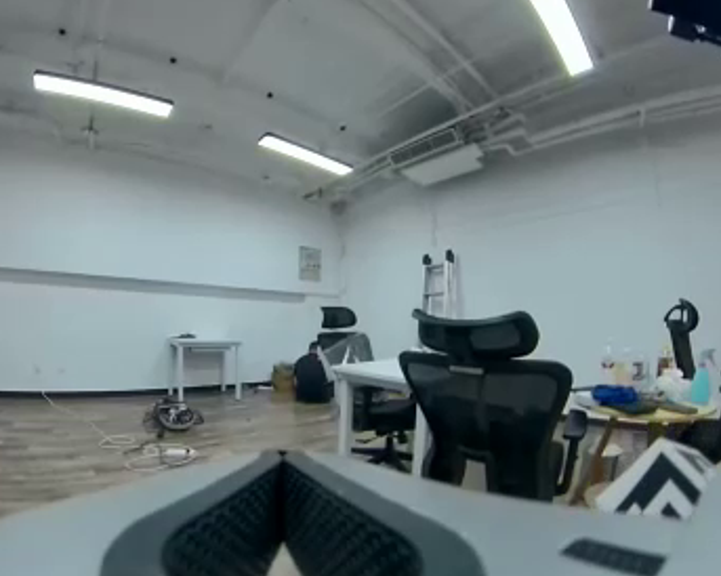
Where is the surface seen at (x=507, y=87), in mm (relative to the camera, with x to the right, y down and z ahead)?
(1732, -2219, 3239)

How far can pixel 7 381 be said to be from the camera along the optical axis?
2.025 meters

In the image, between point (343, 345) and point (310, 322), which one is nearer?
point (343, 345)

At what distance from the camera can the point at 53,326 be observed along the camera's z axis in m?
2.479

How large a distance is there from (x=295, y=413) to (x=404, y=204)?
3.286 metres

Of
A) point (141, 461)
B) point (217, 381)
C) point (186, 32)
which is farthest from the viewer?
point (217, 381)

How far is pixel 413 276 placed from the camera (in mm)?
4531

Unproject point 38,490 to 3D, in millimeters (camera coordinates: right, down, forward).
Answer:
(-1659, 1125, 965)

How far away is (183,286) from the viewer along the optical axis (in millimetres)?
3664

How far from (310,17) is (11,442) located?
13.672 ft

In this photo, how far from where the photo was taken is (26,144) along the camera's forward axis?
220.1 centimetres

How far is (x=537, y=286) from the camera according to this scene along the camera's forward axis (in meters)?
3.443

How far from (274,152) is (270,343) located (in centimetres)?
277.3

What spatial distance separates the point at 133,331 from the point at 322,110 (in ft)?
11.460

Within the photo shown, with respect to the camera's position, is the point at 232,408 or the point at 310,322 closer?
the point at 232,408

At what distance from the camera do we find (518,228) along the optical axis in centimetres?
363.5

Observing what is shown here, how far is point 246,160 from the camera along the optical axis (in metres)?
4.029

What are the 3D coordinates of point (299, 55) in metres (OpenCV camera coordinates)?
(-0.481, -2.223, 2.616)

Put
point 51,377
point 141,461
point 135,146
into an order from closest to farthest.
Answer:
point 141,461, point 51,377, point 135,146

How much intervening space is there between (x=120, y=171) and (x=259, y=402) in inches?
133.55

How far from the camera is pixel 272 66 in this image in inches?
105.46

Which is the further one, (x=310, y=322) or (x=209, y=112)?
(x=310, y=322)

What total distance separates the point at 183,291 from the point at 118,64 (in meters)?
2.730
